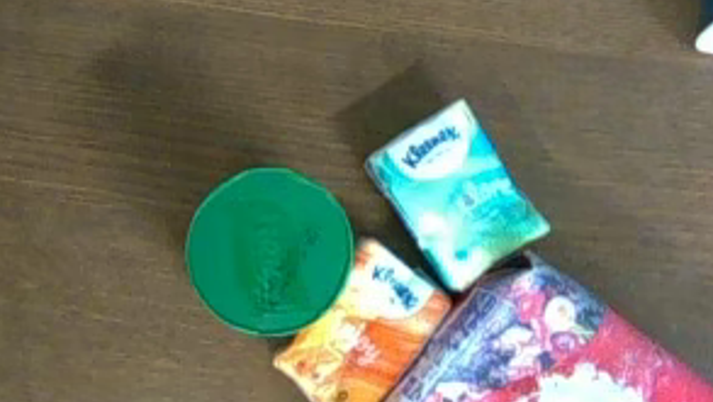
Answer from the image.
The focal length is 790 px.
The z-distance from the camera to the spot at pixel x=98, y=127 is fifteen inches.
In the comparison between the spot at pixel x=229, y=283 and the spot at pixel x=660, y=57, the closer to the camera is the spot at pixel x=229, y=283.
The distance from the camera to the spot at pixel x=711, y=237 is seventeen inches.
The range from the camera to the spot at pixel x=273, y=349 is fifteen inches.
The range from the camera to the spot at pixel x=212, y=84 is sixteen inches.
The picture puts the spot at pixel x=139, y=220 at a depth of fifteen inches.
